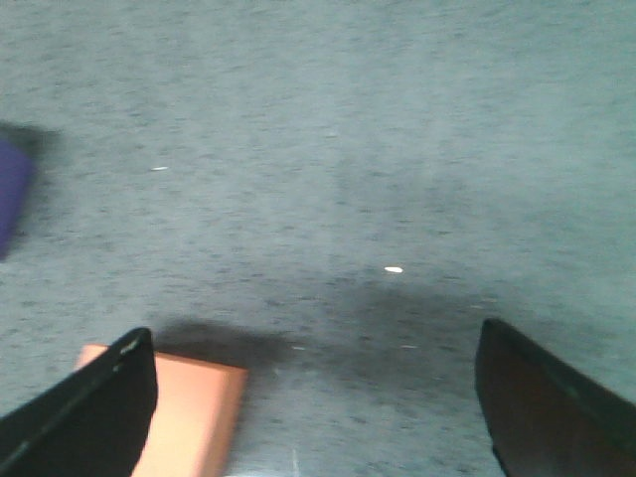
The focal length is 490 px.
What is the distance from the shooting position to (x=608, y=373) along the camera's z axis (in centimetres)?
25.8

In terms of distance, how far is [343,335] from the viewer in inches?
10.33

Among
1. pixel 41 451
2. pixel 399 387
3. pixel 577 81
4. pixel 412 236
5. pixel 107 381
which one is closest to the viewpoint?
pixel 41 451

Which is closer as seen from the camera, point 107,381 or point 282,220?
point 107,381

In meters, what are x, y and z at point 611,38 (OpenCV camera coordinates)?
(0.187, -0.119, 0.310)

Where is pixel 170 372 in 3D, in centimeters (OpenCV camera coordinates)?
(-5.9, 5.9, 20.0)

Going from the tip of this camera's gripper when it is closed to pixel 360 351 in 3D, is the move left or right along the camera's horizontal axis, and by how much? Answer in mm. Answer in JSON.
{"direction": "right", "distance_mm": 21}

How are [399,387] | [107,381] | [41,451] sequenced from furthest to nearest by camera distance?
[399,387] → [107,381] → [41,451]

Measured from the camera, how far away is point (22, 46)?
12.10 inches

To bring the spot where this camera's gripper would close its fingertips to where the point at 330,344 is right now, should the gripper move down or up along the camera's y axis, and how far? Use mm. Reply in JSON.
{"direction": "down", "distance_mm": 31}

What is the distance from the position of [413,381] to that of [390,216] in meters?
0.09

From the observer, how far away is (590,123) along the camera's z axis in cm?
29.5

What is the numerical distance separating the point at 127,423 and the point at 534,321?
22.7 cm

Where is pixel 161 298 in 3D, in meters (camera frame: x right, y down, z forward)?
(-0.084, 0.039, 0.268)

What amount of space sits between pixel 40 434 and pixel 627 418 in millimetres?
88

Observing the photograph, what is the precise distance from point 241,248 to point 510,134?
172 millimetres

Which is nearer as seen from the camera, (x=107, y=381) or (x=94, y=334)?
(x=107, y=381)

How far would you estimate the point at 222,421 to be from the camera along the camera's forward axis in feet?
0.70

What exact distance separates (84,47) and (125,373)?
0.27 metres

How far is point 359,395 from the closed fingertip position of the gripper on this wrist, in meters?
0.15

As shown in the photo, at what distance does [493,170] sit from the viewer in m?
0.29

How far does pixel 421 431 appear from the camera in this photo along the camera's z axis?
25.0 cm

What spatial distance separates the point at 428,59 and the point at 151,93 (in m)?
0.17

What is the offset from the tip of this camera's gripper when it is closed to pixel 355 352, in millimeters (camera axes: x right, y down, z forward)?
(19, 35, 144)

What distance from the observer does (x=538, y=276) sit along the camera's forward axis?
27.1 cm

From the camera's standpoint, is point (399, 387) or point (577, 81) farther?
point (577, 81)

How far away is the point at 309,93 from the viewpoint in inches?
11.82
